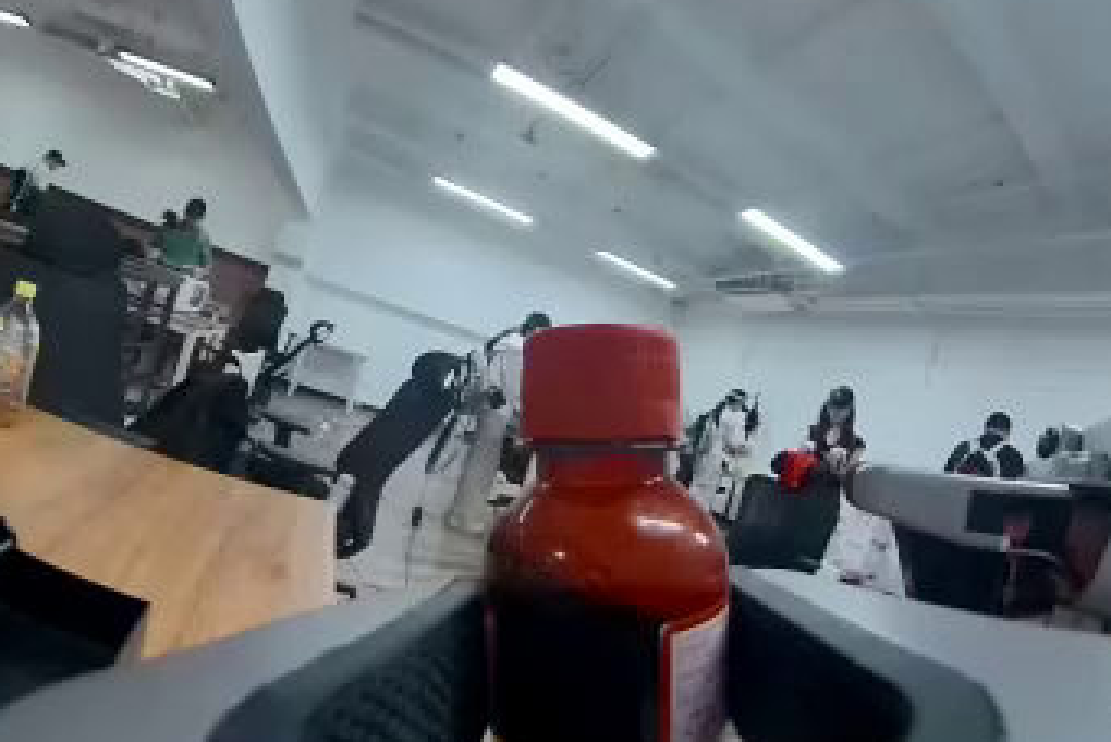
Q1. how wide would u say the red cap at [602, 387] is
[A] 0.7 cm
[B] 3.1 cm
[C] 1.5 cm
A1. [B] 3.1 cm

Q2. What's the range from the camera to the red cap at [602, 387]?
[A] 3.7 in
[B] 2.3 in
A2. [A] 3.7 in

